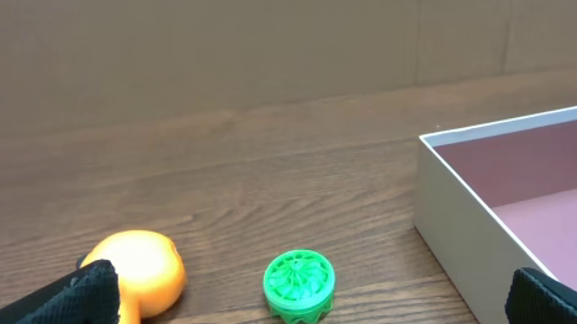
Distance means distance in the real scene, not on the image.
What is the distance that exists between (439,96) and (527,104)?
11.6 cm

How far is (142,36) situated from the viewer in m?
0.54

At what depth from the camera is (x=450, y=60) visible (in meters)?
0.59

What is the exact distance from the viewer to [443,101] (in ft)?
1.81

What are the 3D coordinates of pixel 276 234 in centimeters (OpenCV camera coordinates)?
(-1.0, 6.4, 36.4)

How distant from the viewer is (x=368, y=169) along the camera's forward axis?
0.43 m

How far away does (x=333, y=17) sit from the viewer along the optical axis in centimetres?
54.3

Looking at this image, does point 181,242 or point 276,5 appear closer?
point 181,242

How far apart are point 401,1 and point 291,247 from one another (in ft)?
1.26

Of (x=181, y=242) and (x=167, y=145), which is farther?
(x=167, y=145)

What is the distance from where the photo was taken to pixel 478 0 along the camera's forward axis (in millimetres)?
545

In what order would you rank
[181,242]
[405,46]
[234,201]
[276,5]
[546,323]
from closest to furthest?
[546,323], [181,242], [234,201], [276,5], [405,46]

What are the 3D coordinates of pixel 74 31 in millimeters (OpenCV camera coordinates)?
(-276, -170, 526)

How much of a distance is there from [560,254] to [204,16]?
47.7 cm

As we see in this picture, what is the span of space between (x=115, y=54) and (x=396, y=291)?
46.8cm

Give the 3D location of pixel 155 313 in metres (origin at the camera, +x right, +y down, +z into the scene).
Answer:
(-0.092, 0.105, 0.291)

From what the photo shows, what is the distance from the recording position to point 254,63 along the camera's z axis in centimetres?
56.9

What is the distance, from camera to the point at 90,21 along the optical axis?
1.708 feet

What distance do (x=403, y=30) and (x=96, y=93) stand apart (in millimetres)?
446

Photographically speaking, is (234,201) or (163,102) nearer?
(234,201)

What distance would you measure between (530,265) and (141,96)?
1.741ft

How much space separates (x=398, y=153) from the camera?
45.2 centimetres

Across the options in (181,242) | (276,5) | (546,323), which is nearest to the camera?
(546,323)
